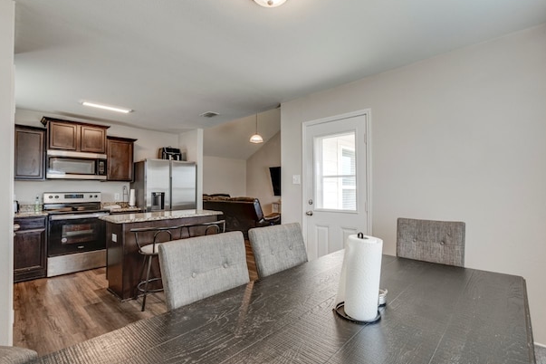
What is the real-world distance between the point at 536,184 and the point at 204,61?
9.26ft

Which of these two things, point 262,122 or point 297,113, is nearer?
point 297,113

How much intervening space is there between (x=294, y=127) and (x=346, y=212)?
1.28m

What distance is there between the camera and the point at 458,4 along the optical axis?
5.67ft

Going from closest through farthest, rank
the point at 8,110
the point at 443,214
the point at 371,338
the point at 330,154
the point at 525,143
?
the point at 371,338 < the point at 8,110 < the point at 525,143 < the point at 443,214 < the point at 330,154

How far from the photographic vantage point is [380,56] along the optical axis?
241 centimetres

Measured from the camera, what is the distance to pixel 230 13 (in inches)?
71.9

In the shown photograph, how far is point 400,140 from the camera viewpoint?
2644 mm

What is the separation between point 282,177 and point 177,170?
2.34 meters

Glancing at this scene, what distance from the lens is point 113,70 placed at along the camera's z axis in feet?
8.92

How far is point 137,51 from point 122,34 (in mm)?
243

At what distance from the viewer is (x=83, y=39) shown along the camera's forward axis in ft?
7.13

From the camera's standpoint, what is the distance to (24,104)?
3.80 meters

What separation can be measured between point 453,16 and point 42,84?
397cm

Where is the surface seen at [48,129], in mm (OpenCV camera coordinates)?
(-3198, -743, 3983)

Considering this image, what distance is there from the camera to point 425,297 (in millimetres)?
1179

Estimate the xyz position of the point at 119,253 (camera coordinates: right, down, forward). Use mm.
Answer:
(-1595, 741, 2916)

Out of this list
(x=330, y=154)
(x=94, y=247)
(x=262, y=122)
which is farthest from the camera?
(x=262, y=122)

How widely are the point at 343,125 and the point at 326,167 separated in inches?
20.2

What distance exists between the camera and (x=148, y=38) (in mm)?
2148

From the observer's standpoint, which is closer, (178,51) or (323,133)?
(178,51)

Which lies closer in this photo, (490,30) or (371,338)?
(371,338)

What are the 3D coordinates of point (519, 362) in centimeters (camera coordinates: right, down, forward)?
(67, 49, 74)
